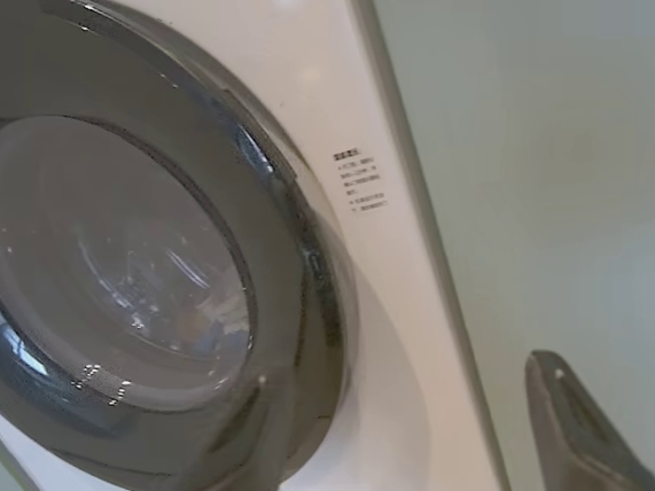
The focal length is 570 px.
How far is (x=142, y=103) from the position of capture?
1.397 ft

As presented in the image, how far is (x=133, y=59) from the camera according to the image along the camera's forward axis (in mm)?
405

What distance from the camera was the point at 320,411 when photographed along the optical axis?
466mm

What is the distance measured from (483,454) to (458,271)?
19.2 cm

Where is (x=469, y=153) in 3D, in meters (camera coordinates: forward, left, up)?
(0.383, -0.098, 0.063)

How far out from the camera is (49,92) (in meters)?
0.462

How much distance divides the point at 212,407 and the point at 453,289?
0.874ft

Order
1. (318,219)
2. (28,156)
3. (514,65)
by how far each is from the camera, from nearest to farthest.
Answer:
1. (514,65)
2. (318,219)
3. (28,156)

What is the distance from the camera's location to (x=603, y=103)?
13.49 inches

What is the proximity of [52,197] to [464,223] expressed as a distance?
1.217 ft

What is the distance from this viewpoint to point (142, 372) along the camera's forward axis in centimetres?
60.4

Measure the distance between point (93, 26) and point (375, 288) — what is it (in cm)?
26.6

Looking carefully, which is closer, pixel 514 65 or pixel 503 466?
pixel 514 65

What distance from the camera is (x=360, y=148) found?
407 millimetres

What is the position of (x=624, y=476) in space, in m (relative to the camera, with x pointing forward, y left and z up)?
(0.066, -0.039, -0.030)

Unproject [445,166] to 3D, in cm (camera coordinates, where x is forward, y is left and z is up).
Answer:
(39.2, -8.3, 5.5)

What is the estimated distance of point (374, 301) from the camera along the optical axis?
456mm

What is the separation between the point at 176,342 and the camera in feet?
1.838

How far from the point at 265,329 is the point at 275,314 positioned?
0.074ft

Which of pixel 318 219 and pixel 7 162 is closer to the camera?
pixel 318 219

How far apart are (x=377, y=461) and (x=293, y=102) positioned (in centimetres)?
34.3

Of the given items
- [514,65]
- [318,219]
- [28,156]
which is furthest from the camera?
[28,156]

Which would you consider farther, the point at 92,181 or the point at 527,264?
the point at 92,181
